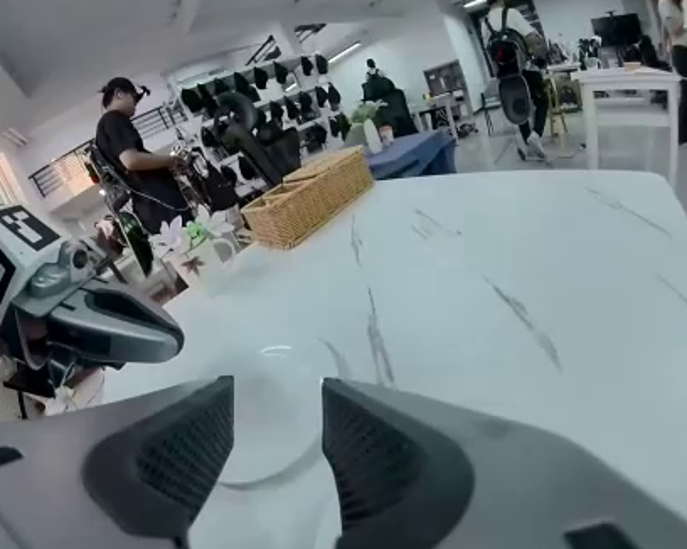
The distance between the lens and pixel (315, 428) is 0.174 meters.
The distance between the lens and pixel (369, 487) is 0.083 meters.
The distance between the lens and pixel (120, 361) is 0.144 meters.
The distance between the lens and pixel (243, 275) is 0.438 meters.
The distance between the lens and pixel (482, 354) is 0.188 meters.
The distance between the lens and pixel (152, 420) is 0.058 meters.
Pixel (372, 457) has a depth from the camera of 0.086 meters.
In the real scene, pixel (243, 275) and pixel (152, 420) are separated by 0.402 meters, point to point.
